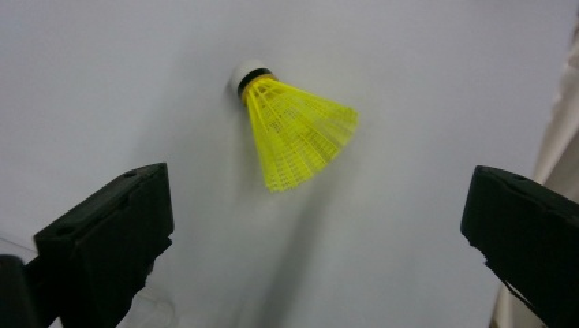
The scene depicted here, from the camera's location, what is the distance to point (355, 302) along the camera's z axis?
187 mm

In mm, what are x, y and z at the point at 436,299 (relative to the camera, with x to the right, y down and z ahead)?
(93, 86, 187)

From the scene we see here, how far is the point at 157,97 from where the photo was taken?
202 mm

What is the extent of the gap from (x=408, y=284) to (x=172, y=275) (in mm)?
151

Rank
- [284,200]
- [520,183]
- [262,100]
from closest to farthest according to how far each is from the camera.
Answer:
[520,183] < [262,100] < [284,200]

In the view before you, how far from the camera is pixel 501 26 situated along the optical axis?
20.9 cm

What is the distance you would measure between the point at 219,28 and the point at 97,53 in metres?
0.087

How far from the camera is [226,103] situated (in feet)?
0.664

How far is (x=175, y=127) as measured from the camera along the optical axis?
200 millimetres

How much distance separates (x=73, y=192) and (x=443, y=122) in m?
0.252

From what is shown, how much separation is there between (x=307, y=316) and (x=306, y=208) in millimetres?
68

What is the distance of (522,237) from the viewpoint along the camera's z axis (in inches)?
2.79

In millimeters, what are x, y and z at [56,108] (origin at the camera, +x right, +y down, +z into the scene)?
(-159, -38, 201)

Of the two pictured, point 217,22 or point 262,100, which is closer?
point 262,100

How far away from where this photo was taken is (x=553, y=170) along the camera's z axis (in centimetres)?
21.0

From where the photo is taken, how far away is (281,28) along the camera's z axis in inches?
8.24

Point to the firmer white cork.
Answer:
[245, 73]

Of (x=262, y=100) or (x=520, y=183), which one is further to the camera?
(x=262, y=100)
